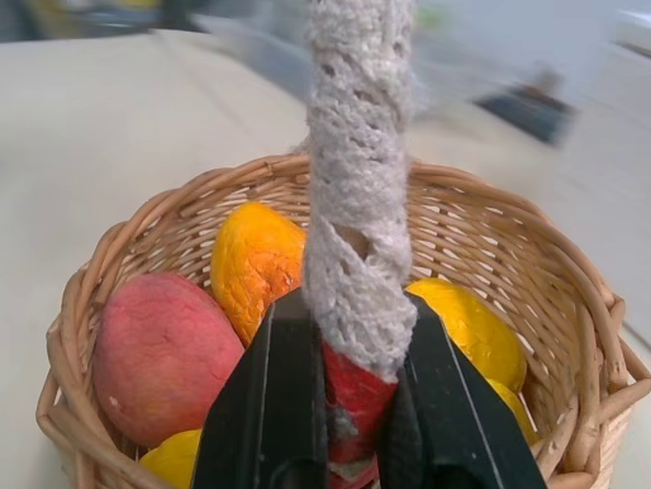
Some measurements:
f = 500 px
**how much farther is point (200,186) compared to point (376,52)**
Around 171 millimeters

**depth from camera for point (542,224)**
Around 213 millimeters

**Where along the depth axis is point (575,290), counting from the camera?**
Around 203 millimeters

